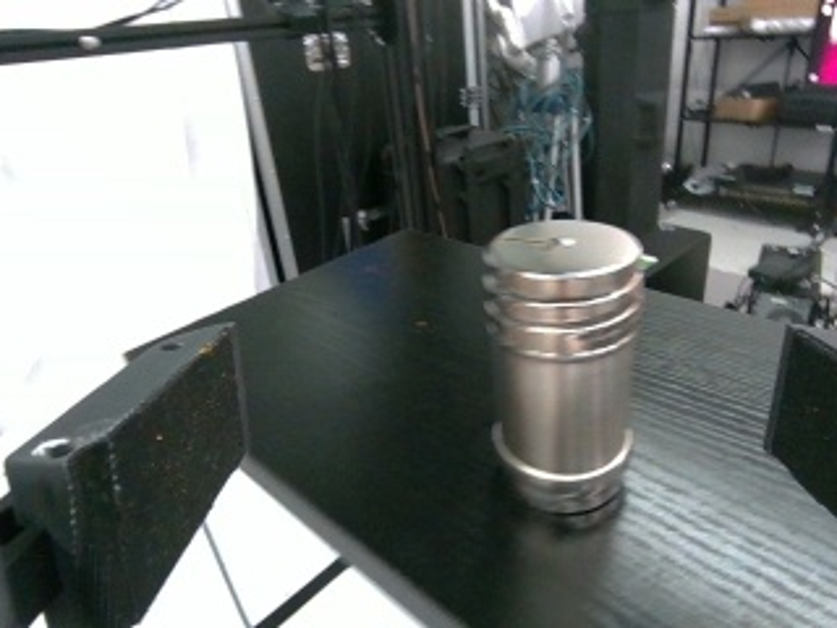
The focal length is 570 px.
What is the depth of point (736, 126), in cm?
290.9
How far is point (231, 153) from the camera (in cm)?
171.6
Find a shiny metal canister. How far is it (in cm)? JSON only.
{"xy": [561, 278], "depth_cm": 13.7}
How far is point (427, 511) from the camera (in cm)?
17.6
